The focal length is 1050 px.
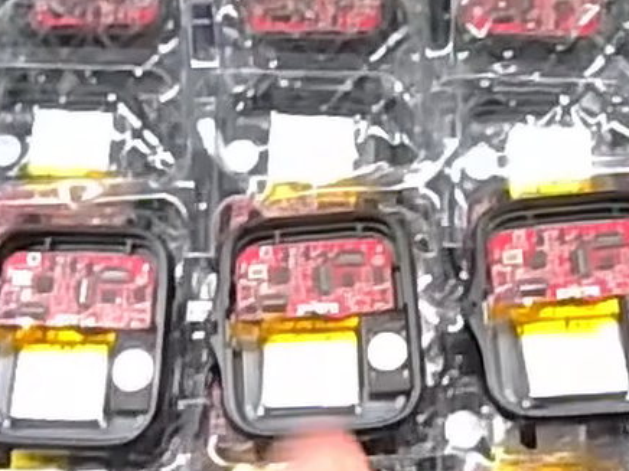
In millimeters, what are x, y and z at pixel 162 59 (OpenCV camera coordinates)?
(-33, -38, 226)

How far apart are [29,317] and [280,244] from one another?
50 mm

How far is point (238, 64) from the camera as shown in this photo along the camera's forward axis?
225 millimetres

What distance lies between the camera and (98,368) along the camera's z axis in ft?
0.656

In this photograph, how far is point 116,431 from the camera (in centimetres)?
19.7

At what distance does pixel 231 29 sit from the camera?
22.7cm

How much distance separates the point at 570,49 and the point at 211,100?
76mm

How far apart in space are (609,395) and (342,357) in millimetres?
49

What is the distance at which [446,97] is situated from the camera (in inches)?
8.65

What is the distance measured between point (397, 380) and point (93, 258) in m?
0.064

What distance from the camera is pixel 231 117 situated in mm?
222

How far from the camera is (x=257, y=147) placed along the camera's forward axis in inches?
8.70

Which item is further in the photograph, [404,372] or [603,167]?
[603,167]

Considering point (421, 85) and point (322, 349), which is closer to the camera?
point (322, 349)

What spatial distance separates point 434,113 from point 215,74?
0.047 meters

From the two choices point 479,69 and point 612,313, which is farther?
point 479,69

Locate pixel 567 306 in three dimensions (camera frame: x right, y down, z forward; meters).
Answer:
(0.047, 0.013, 0.194)

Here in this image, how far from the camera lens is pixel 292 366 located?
198mm

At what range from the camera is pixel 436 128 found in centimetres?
21.8

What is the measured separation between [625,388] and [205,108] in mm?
102

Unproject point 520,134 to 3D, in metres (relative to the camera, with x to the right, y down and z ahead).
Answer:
(0.043, -0.021, 0.220)
